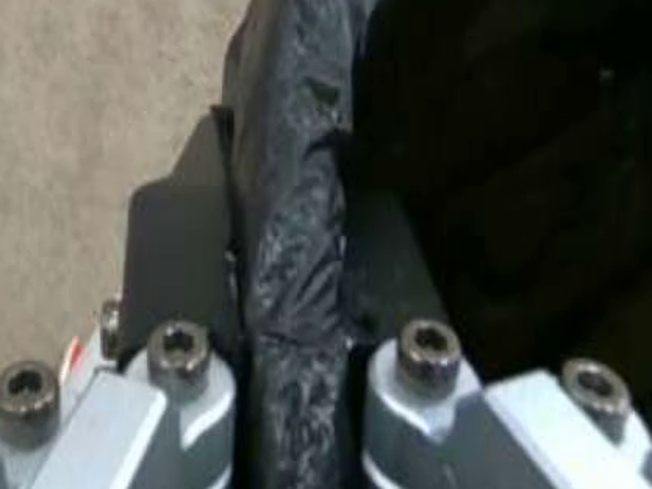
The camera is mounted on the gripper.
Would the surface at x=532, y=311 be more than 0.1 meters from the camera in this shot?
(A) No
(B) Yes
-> B
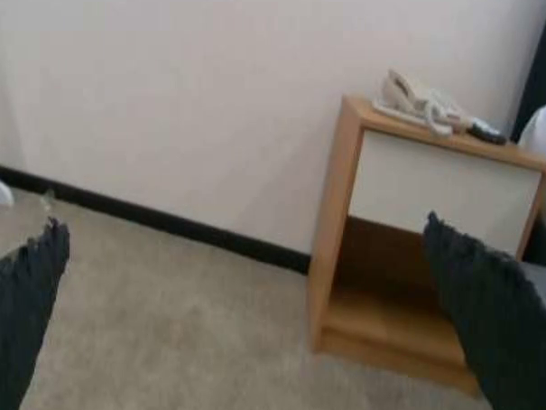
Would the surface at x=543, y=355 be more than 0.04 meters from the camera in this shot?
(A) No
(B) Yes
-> B
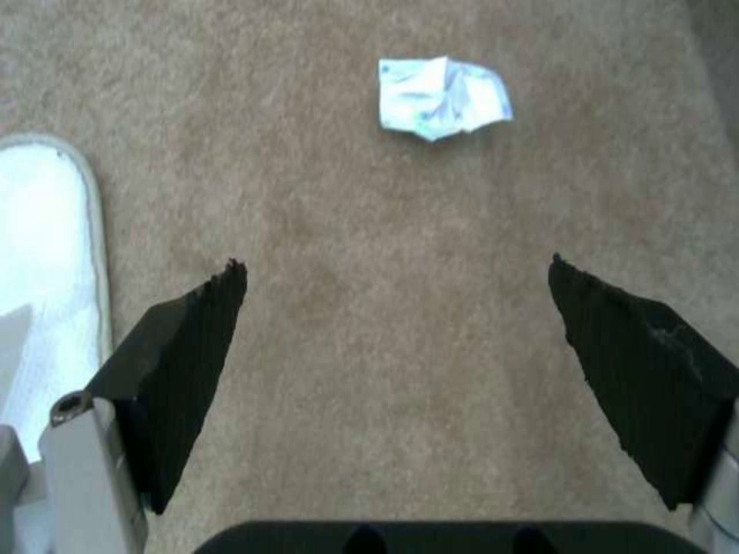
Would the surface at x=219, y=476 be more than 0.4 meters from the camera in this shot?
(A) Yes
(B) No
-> B
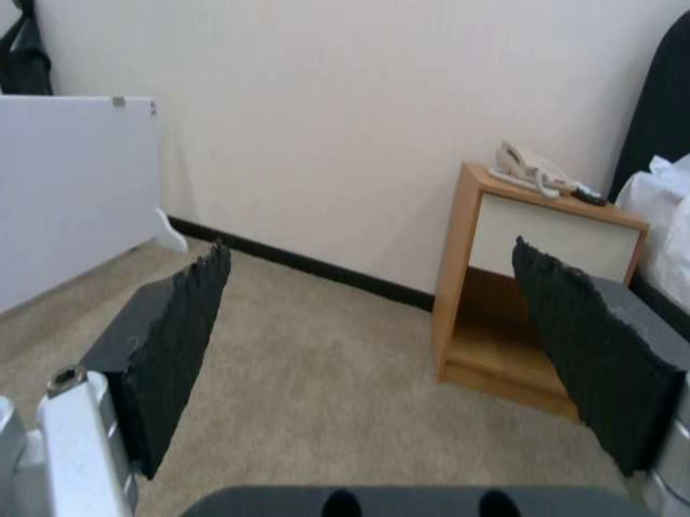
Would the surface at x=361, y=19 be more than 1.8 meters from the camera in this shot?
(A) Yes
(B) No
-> B
